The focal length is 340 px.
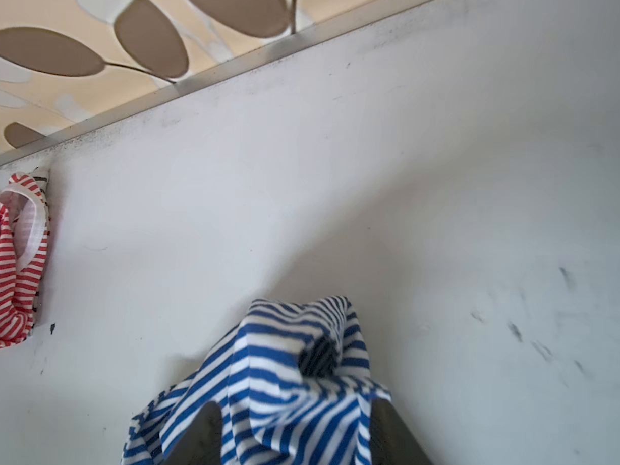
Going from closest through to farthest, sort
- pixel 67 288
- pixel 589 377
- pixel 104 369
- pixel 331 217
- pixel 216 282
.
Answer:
pixel 589 377 → pixel 331 217 → pixel 216 282 → pixel 104 369 → pixel 67 288

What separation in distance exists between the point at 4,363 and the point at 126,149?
0.995 ft

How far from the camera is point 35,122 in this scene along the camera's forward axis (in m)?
0.466

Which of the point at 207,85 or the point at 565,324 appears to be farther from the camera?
the point at 207,85

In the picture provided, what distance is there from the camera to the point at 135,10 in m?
0.294

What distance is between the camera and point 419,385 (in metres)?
0.206

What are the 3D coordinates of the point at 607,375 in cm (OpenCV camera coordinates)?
(14.3, 6.5, 17.2)

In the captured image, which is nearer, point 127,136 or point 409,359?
point 409,359

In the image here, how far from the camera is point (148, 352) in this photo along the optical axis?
306 millimetres

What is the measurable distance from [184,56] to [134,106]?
111mm

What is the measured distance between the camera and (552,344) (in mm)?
183

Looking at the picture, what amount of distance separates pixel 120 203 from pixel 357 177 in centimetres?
27.2

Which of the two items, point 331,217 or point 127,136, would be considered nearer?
point 331,217

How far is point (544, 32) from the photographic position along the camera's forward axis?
0.213 metres

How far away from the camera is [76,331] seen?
0.358 metres

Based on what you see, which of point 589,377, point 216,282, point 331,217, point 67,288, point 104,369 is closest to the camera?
point 589,377

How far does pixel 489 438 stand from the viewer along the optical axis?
0.614 ft

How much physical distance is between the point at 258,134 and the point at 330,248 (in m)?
0.122

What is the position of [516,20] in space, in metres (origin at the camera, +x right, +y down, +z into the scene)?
(0.131, -0.128, 0.221)

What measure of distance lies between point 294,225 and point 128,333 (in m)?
0.200

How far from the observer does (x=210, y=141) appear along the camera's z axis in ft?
1.058

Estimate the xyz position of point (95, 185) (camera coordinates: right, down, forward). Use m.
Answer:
(-0.260, -0.053, 0.394)

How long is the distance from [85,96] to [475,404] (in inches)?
19.65
